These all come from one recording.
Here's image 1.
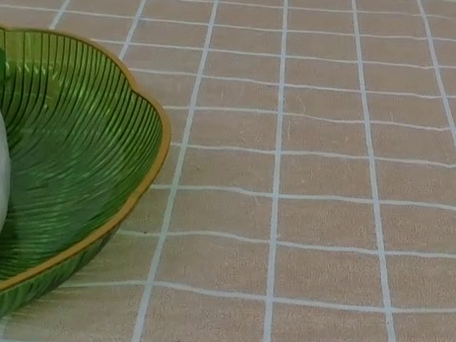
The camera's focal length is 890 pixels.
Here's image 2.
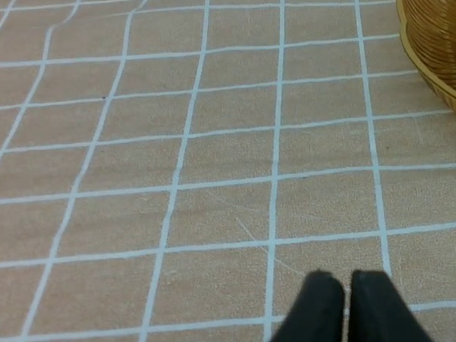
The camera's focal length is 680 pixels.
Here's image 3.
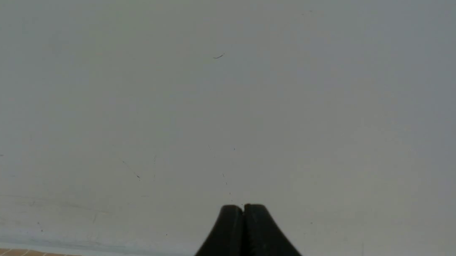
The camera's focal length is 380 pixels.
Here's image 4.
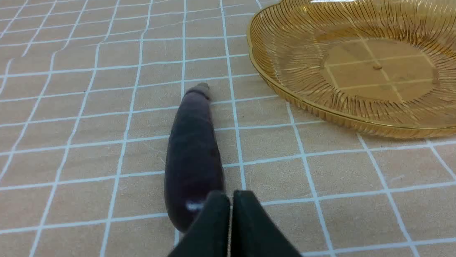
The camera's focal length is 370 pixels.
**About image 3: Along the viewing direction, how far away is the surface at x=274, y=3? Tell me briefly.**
50.7 centimetres or so.

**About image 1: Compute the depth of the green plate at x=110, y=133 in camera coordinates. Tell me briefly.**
41.6 centimetres, roughly.

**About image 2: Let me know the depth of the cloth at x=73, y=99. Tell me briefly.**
The camera is 38.9 centimetres from the cloth at x=73, y=99.

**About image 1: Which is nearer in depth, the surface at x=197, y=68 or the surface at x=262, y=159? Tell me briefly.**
Looks like the surface at x=262, y=159.

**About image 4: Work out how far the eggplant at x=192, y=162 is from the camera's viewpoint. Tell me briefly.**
Close to 24.0 centimetres.

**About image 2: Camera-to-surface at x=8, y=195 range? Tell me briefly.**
I'd estimate 33.9 centimetres.

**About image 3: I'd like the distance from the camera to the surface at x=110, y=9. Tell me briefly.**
The depth is 52.6 centimetres.

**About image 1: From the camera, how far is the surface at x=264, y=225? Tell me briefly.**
Estimated at 40.3 centimetres.

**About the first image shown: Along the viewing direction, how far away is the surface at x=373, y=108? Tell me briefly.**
The depth is 50.6 centimetres.

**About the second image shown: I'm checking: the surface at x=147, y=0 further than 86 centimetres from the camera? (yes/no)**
No.

